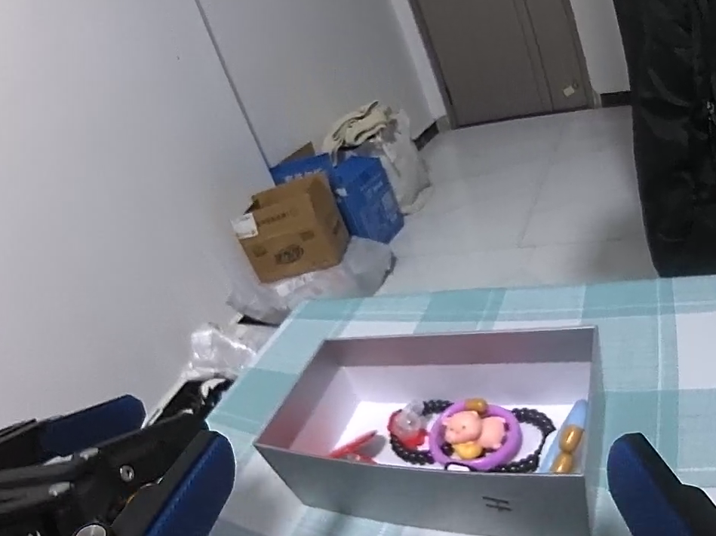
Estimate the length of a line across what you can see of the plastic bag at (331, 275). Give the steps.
Physical span ≈ 49.2 cm
Edge pixels: (232, 306), (392, 257)
Span in pixels = √((392 - 232)² + (306 - 257)²) = 167 px
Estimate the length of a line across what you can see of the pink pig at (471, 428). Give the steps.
Physical span ≈ 3.5 cm
Edge pixels: (445, 425), (506, 434)
Span in pixels = √((506 - 445)² + (434 - 425)²) = 62 px
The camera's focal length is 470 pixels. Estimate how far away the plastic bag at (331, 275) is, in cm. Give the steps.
Distance = focal length · physical span / span in pixels = 470 · 49.2 / 167 = 138.5 cm
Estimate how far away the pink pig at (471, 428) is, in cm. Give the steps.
Distance = focal length · physical span / span in pixels = 470 · 3.5 / 62 = 26.5 cm
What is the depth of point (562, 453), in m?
0.194
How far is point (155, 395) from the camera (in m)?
1.050
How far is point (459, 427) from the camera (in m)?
0.254
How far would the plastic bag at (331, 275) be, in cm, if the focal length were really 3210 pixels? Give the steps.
Distance = focal length · physical span / span in pixels = 3210 · 49.2 / 167 = 945.7 cm
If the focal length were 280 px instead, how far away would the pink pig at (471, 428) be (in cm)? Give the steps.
Distance = focal length · physical span / span in pixels = 280 · 3.5 / 62 = 15.8 cm
